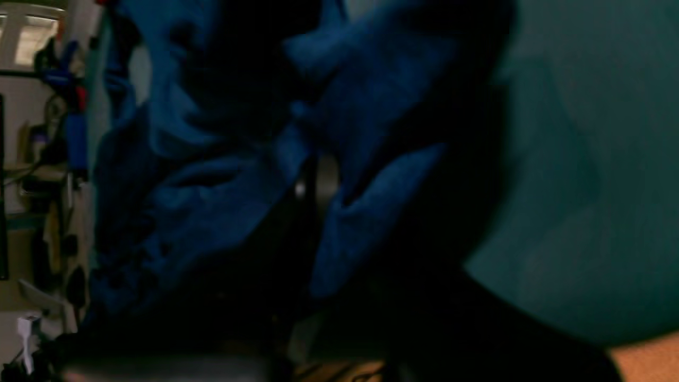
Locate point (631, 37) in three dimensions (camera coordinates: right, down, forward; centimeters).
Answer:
(7.7, -4.1, 7.6)

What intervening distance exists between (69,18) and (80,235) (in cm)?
48.8

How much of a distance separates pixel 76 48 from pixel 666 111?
95.3cm

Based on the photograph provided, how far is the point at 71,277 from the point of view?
71.5cm

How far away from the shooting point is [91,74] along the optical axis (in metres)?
0.575

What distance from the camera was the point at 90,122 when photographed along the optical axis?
0.589m

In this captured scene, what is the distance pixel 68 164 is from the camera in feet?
2.052

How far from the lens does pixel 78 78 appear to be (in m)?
0.668

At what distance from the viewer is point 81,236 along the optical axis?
645 mm

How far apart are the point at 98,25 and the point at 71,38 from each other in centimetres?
20.7

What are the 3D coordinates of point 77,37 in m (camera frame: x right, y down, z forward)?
(-0.587, -0.343, 0.638)

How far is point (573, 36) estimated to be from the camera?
8.3cm

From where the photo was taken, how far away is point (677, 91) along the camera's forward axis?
70 mm

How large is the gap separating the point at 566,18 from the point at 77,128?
2.785 feet

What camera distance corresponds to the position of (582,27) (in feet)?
0.270

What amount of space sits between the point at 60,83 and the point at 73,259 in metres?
0.419

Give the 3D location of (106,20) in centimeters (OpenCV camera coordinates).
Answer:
(-40.6, -29.6, 49.6)
